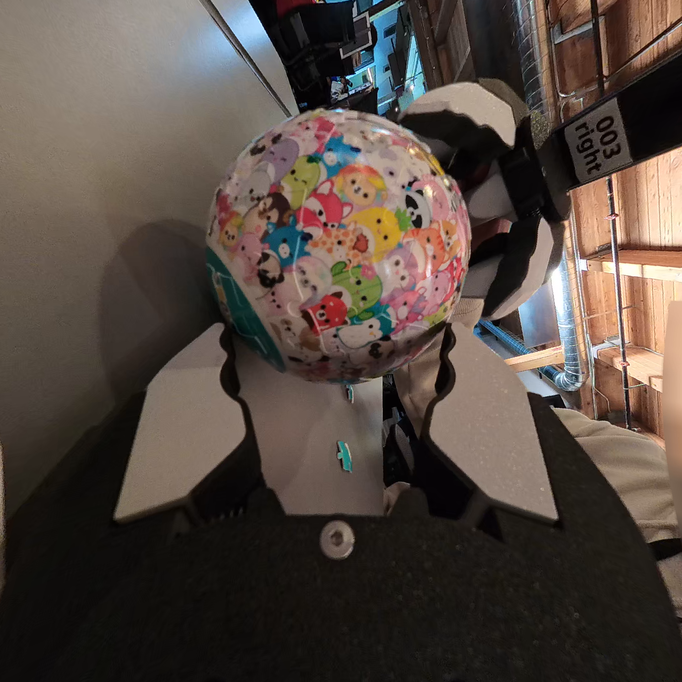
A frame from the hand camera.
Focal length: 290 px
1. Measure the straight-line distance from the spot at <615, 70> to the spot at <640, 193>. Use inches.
Estimated: 49.5 in.
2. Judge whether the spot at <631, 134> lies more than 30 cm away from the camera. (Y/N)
N
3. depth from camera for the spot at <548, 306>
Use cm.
The camera is 415.9 cm from the spot at <548, 306>.
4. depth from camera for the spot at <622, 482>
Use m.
Its depth is about 0.345 m.
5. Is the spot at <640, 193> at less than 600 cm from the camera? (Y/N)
Y
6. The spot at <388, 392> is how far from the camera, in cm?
161.7 cm from the camera.
